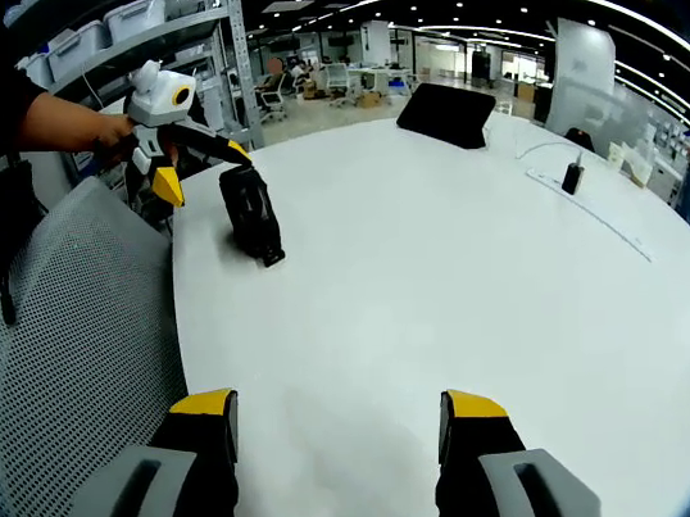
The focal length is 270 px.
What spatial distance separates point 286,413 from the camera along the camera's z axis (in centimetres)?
15.8

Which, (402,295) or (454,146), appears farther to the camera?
(454,146)

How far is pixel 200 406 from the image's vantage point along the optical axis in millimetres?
80

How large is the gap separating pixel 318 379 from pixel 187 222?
0.309 m

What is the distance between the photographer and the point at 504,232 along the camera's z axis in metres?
0.283

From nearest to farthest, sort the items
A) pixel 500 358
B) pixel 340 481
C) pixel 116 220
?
1. pixel 340 481
2. pixel 500 358
3. pixel 116 220

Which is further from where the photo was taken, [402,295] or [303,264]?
[303,264]

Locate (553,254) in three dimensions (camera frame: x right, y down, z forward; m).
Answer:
(0.245, -0.005, 0.250)

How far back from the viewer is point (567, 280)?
0.220 m

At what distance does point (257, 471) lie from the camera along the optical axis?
126 millimetres

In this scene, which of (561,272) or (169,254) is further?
(169,254)

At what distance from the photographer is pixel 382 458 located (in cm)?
13.2

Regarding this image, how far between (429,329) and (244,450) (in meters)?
0.163

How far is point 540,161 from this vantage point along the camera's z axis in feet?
1.513

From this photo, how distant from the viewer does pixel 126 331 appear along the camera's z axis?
0.177 m

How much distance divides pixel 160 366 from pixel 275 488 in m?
0.149

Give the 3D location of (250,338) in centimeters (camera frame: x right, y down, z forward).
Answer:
(-7.7, 6.5, 20.5)

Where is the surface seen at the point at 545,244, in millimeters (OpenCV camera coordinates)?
(244, -17, 264)

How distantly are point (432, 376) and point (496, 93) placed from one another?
5952 mm

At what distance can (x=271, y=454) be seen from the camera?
0.136 metres

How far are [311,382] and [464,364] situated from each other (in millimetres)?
112

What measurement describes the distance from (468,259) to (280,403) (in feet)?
0.708

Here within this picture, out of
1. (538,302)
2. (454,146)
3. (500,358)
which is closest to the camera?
(500,358)
